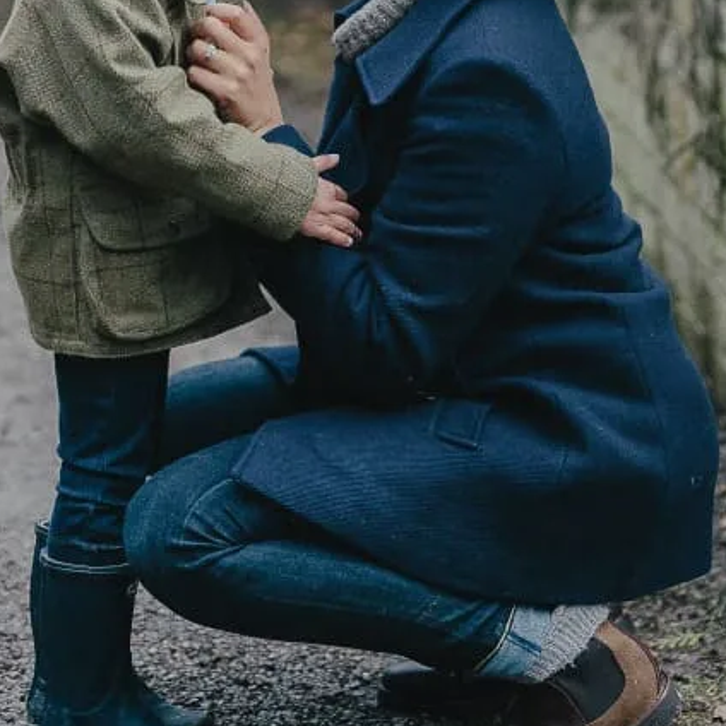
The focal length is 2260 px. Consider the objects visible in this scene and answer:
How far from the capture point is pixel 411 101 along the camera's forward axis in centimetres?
316

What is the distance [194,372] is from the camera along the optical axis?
366 cm

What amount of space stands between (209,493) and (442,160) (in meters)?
0.57

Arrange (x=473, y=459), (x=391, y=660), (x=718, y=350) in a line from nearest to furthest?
(x=473, y=459) < (x=391, y=660) < (x=718, y=350)

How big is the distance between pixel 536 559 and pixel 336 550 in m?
0.28

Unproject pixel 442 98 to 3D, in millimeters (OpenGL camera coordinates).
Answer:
(109, 361, -3083)

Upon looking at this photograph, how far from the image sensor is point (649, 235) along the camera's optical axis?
6.20 metres

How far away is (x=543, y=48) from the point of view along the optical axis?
3.13 metres

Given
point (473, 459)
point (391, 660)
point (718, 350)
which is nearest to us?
point (473, 459)

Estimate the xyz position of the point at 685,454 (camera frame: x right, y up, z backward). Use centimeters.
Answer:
(46, -13, -325)

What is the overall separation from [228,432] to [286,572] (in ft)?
1.50

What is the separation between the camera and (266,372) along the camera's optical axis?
3621 mm

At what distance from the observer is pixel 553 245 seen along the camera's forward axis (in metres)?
3.19

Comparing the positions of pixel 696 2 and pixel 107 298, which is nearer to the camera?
pixel 107 298

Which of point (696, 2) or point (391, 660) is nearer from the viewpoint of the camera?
point (391, 660)

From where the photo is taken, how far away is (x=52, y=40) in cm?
311

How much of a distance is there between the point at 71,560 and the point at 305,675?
72 cm

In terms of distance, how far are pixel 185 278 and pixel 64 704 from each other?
674 mm

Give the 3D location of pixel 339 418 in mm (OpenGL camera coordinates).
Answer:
(-33, -80, -3259)

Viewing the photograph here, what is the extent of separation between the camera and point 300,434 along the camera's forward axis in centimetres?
324

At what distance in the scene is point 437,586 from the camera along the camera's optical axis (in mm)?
3194

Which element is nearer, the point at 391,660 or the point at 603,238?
the point at 603,238

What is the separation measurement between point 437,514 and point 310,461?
0.19 metres
